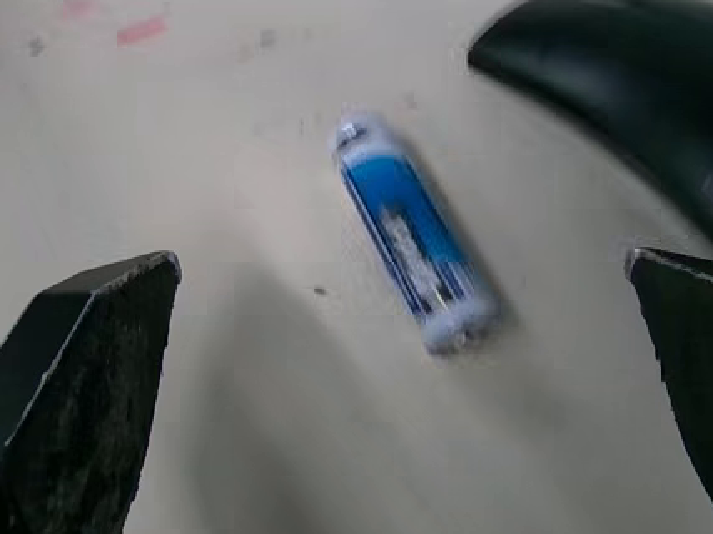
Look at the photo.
Prompt: I wonder if the spot at (247, 377) is further away from the camera than the spot at (55, 65).
Response: No

Prompt: What depth does the camera see the battery at (414, 237) at? A rough figure will do.
Response: Roughly 12 cm

Prompt: Please tell me the depth of the spot at (316, 264) as seen from the camera. A rough figure will do.
Response: Roughly 12 cm

Prompt: Distance from camera: which is greater, the spot at (501, 39) or the spot at (495, 377)?
Response: The spot at (501, 39)

Prompt: distance the spot at (501, 39) and the battery at (414, 237)
A rough figure will do.
Response: Roughly 6 cm

